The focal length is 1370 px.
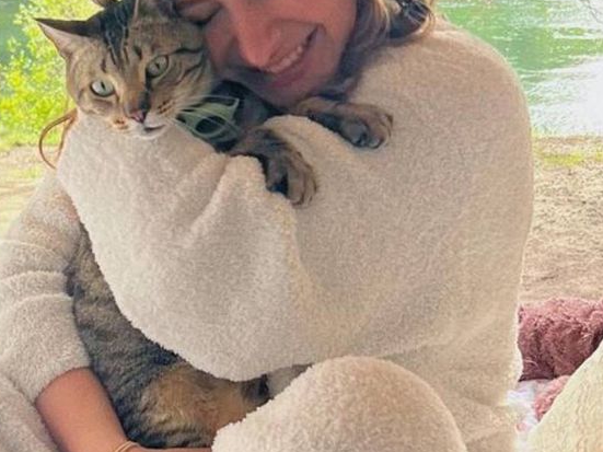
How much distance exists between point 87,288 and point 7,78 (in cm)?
156

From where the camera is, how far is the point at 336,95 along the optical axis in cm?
130

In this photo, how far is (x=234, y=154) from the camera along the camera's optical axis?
1.26 metres

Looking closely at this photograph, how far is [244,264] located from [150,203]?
4.2 inches

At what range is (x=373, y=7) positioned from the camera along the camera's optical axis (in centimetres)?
133

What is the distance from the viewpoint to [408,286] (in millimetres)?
1259

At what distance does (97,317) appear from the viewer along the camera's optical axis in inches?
53.6

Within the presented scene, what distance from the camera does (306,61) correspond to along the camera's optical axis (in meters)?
1.33

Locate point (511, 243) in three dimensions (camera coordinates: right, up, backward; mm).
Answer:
(195, -17, -1304)

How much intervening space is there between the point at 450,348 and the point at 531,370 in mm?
852

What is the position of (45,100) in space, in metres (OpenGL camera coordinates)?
(-0.54, 0.27, -2.86)

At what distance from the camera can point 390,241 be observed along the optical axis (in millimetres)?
1250

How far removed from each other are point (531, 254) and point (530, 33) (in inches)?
17.9

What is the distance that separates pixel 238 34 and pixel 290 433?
0.41m

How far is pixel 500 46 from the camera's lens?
2.74m

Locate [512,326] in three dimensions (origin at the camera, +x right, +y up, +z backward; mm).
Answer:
(204, -98, -1353)

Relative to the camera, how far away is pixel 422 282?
4.14 ft

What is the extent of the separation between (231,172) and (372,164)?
13 centimetres
